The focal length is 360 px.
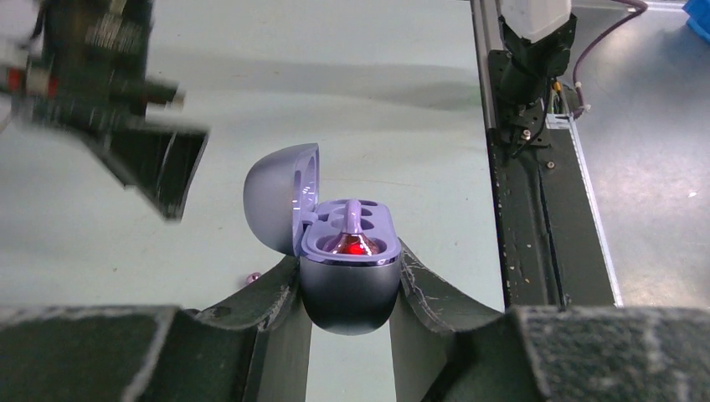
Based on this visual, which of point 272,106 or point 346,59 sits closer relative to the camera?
point 272,106

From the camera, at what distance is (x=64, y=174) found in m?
0.49

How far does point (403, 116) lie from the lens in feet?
1.78

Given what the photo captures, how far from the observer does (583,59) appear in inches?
23.82

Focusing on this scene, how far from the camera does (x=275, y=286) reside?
8.8 centimetres

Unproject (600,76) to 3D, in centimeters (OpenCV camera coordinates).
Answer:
(39.8, -20.4, 58.4)

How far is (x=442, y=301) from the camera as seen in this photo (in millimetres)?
80

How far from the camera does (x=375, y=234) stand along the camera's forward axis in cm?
9.8

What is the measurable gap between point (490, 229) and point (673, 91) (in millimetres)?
415

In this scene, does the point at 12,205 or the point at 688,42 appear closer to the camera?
the point at 12,205

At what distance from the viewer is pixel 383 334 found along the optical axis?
4.2 centimetres

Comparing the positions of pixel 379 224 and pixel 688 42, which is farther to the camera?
pixel 688 42

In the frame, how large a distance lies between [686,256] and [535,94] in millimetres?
274

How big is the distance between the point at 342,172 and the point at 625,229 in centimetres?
36.6

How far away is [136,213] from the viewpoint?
459mm

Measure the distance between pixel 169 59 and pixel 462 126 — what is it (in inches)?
19.50

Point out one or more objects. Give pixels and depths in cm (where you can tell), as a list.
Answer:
- small red light (355,248): 9.2 cm
- charging case (347,296)

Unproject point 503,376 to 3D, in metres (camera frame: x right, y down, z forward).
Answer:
(0.013, 0.015, 0.032)
